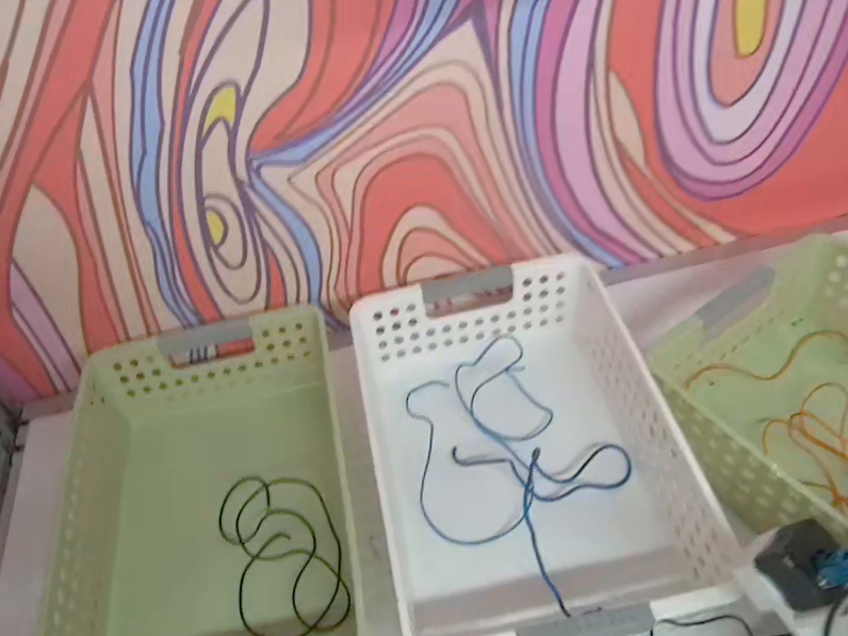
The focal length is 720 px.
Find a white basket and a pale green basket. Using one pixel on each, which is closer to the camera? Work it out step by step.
White basket: at (640, 545), depth ≈ 52.1 cm
Pale green basket: at (208, 407), depth ≈ 66.3 cm
Comparison: 52.1 < 66.3
Closer: white basket
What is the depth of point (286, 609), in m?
0.527
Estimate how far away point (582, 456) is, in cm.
57.3
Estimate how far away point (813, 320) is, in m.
0.627
